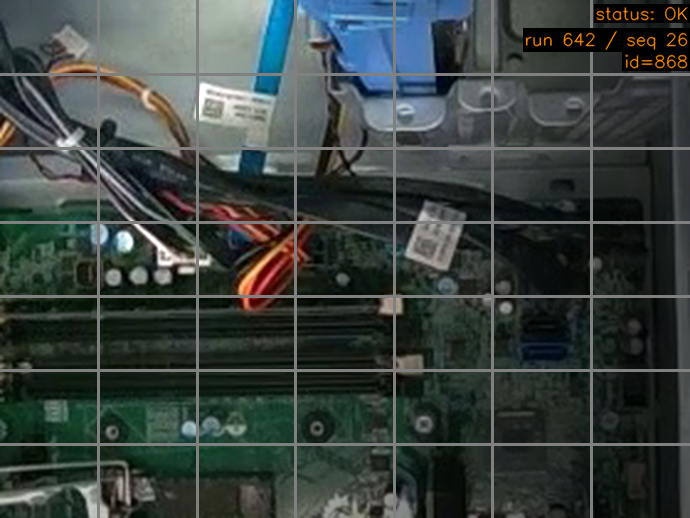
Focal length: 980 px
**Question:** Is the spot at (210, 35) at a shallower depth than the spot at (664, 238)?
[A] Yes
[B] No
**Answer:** B

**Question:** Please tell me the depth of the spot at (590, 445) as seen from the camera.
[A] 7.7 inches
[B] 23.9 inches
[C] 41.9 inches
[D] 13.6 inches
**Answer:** D

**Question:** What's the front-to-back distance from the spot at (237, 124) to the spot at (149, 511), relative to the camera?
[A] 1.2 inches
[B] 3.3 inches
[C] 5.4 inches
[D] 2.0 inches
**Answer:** D

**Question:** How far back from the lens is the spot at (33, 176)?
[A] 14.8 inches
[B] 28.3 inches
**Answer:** A

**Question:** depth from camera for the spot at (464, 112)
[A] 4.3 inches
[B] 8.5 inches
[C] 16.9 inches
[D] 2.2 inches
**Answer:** B

